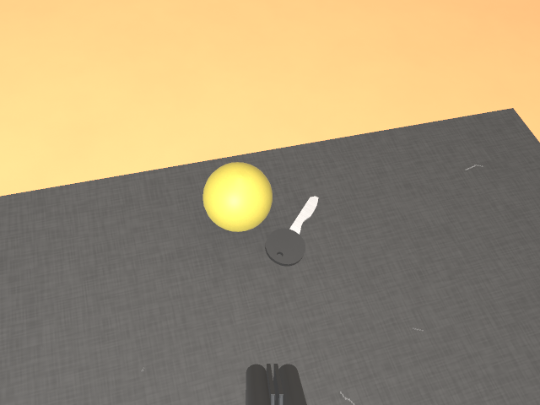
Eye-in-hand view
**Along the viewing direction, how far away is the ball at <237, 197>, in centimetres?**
Roughly 26.7 cm.

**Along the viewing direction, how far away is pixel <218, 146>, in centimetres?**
Roughly 33.6 cm.

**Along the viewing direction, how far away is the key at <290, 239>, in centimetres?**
Roughly 29.9 cm.

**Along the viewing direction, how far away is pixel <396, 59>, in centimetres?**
Roughly 41.3 cm.

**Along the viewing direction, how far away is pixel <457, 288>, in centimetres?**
Roughly 30.0 cm.

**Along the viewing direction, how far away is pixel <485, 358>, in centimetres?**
Roughly 27.8 cm.

